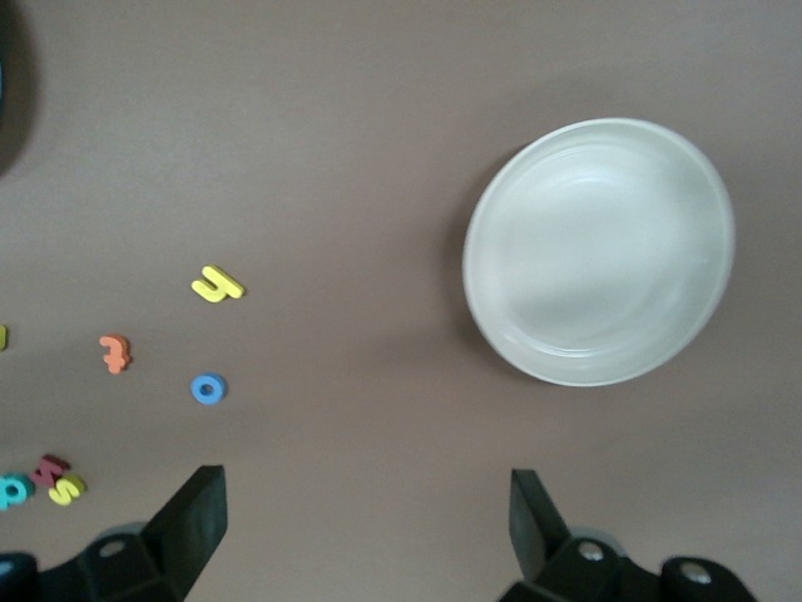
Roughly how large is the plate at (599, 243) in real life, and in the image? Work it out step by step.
Actual span ≈ 20.1 cm
Edge pixels: (464, 252), (733, 252)
Apparent span = 733 - 464 = 269 px
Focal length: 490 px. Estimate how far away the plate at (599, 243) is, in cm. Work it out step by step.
Distance from the camera = focal length × actual span / apparent span = 490 × 20.1 / 269 = 36.6 cm
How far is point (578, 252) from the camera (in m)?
0.373
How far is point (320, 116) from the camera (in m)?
0.349
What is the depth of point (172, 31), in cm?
33.3
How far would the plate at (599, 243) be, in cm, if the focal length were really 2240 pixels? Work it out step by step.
Distance from the camera = focal length × actual span / apparent span = 2240 × 20.1 / 269 = 167.4 cm
